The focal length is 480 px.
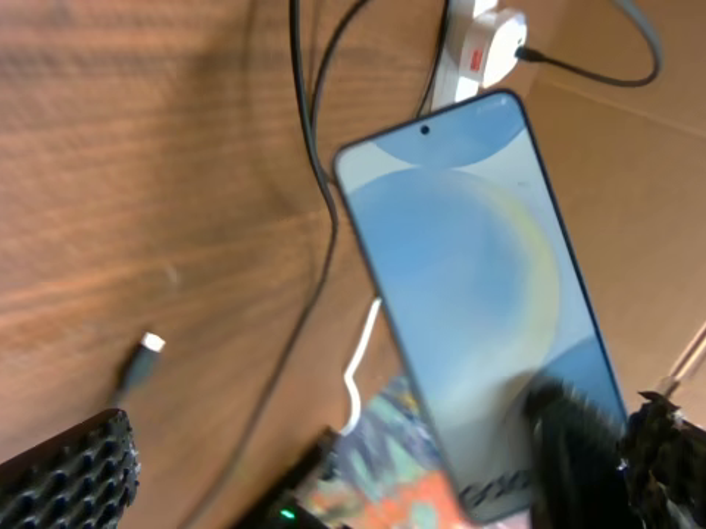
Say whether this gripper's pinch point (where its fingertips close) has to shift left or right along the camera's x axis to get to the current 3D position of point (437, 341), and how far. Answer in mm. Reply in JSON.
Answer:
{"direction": "right", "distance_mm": 30}

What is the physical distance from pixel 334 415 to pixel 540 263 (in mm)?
545

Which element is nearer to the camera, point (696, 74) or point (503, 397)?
point (503, 397)

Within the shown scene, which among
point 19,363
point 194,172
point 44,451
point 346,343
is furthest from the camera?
point 346,343

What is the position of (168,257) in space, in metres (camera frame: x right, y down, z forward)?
(-0.094, -0.003, 0.246)

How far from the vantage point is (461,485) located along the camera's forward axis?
18.5 centimetres

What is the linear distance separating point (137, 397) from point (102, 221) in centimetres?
12.2

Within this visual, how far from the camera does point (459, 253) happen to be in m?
0.177

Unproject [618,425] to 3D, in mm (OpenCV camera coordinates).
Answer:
(104, 63, 182)

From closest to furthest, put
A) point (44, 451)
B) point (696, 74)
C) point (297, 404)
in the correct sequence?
point (44, 451)
point (297, 404)
point (696, 74)

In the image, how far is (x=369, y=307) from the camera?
58.5 cm

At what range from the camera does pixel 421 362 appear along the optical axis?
18.0cm

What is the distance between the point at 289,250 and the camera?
34.8 cm

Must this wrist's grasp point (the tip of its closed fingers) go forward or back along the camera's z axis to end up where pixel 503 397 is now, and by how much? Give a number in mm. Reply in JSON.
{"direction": "forward", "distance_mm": 86}

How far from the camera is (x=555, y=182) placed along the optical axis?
84.5 cm

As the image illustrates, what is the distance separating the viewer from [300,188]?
1.061 feet

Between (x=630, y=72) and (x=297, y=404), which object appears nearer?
(x=297, y=404)

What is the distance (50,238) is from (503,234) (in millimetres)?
173

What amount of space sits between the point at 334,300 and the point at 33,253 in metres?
0.310

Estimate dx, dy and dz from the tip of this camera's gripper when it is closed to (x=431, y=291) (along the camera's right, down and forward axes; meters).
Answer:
(0.028, -0.024, 0.083)

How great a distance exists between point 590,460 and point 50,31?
23.9 cm

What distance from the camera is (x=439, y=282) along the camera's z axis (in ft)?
0.583

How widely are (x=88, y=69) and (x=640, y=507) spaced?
0.203m

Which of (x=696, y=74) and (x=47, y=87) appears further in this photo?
(x=696, y=74)

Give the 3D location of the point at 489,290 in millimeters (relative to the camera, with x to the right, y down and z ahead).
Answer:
(51, 10, 178)

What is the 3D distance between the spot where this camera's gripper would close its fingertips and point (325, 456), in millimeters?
603

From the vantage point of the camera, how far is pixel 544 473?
0.179 meters
